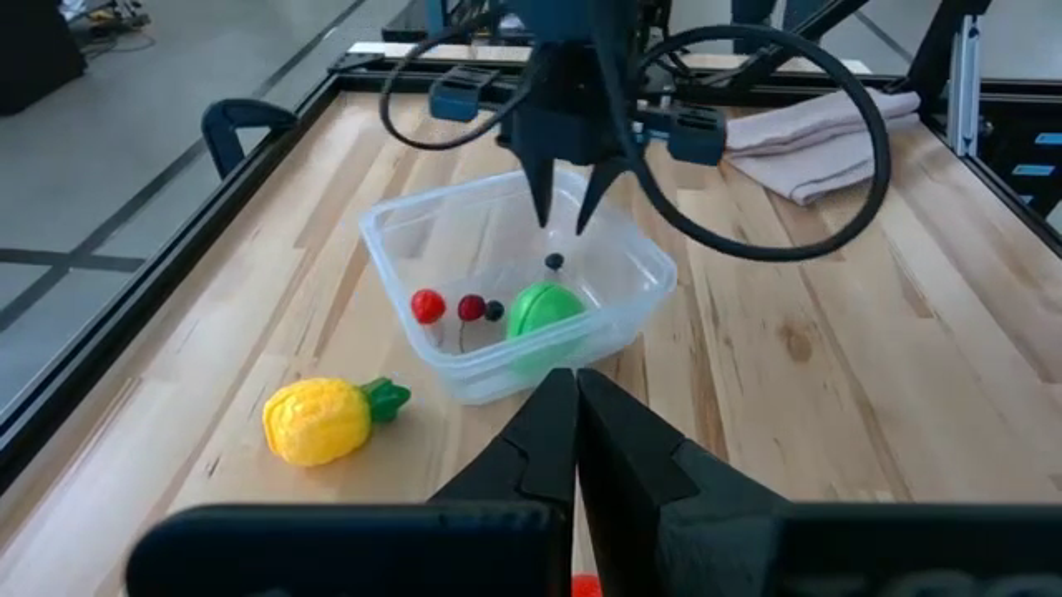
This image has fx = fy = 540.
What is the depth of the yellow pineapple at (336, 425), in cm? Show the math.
Real span ≈ 4.5 cm
Edges: (336, 378), (336, 460)
Apparent span = 460 - 378 = 82 px
Depth = focal length × real span / apparent span = 540 × 4.5 / 82 = 29.6 cm
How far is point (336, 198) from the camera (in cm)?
51.3
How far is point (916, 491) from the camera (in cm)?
29.8
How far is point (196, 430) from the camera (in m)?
0.325
